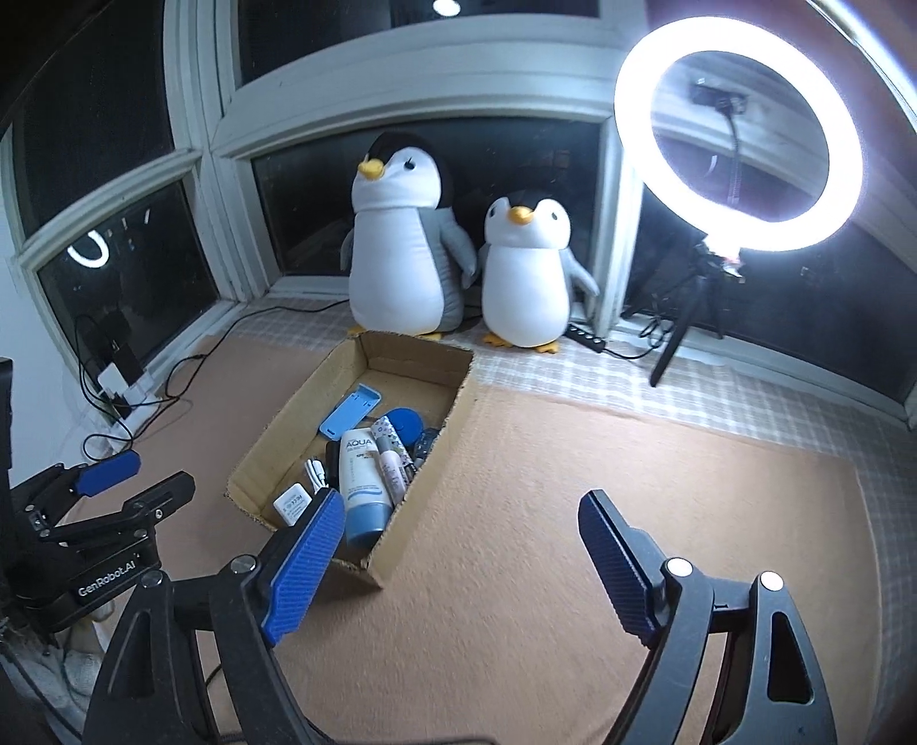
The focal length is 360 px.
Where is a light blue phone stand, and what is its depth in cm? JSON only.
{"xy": [348, 414], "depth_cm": 40.0}
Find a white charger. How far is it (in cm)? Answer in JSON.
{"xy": [292, 504], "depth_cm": 29.6}
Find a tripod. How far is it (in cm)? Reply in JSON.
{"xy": [704, 290], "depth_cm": 34.8}
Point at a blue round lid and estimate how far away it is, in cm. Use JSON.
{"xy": [406, 423], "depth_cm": 37.3}
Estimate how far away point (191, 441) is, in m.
0.395
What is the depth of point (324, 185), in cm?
52.0
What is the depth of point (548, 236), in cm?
37.9
